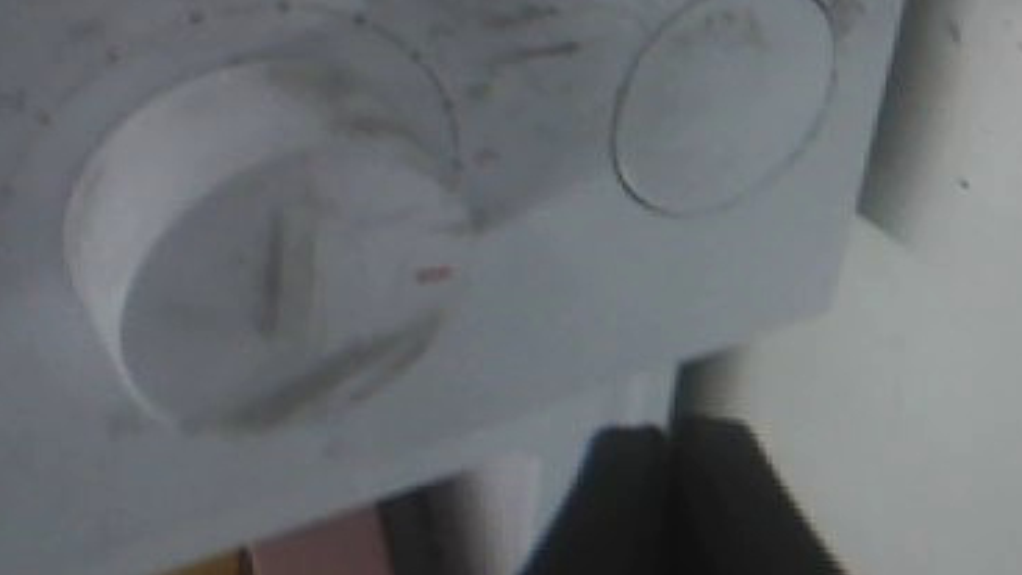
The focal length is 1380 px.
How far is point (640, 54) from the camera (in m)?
0.167
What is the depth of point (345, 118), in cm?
13.6
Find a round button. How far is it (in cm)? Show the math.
Position in the image: (723, 95)
Endpoints: (623, 185), (824, 10)
Span in the image = √((824 − 623)² + (185 − 10)²) = 267 px
Real span ≈ 3.5 cm
Depth = focal length × real span ÷ span in the image = 1380 × 3.5 ÷ 267 = 18.1 cm
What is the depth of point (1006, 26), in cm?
20.0
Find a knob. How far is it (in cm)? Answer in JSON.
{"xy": [276, 262], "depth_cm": 13.4}
